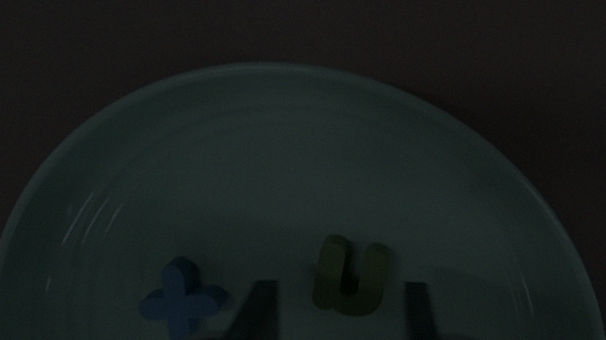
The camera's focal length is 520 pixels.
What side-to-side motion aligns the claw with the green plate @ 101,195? 81 millimetres to the left
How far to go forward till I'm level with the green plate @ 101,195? approx. 13 millimetres
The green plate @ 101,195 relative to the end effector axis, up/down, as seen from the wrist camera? 40 millimetres up
